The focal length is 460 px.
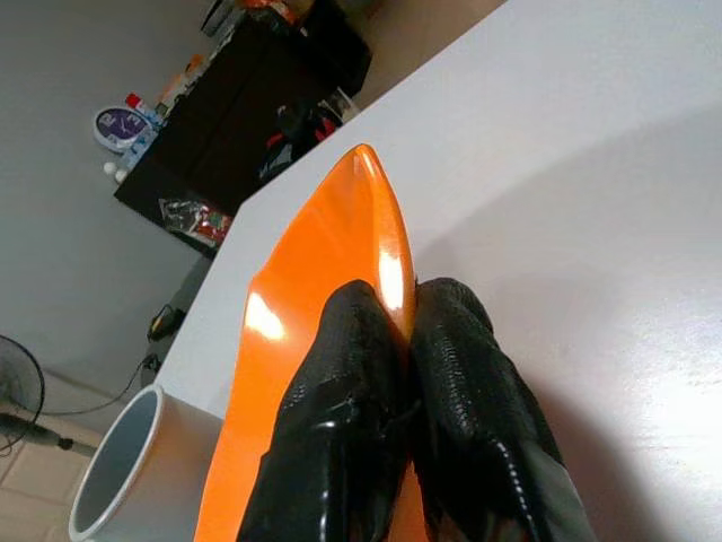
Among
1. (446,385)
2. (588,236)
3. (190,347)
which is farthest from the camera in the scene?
(190,347)

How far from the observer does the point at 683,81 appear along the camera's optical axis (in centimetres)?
20.4

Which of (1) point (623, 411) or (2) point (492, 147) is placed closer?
(1) point (623, 411)

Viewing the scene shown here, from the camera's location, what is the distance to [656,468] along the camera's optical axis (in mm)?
131

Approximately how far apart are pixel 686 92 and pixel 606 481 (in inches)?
6.55

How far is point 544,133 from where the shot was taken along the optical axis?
0.833 feet

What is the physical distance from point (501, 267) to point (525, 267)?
0.014 meters

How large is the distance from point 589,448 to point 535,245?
9.5 cm

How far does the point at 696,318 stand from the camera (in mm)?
145

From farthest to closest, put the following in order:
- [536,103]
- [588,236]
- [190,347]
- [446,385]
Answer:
[190,347] > [536,103] > [588,236] > [446,385]

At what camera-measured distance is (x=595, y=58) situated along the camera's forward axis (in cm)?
25.7

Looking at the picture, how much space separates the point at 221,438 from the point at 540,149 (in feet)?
0.736

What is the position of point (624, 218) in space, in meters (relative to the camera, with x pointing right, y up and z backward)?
(0.107, 0.019, -0.186)

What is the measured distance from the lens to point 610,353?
0.159 m

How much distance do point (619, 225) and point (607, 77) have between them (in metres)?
0.102

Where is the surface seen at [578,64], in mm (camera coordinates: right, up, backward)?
(125, 115, -265)

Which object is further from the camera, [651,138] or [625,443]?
[651,138]

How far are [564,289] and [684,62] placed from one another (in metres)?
0.122

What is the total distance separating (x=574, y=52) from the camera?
273 millimetres

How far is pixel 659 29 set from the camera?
23.2 cm

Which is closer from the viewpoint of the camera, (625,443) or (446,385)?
(446,385)

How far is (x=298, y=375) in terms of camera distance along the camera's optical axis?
7.1 cm

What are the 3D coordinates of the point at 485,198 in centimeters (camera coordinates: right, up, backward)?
(7.0, 3.8, -26.2)
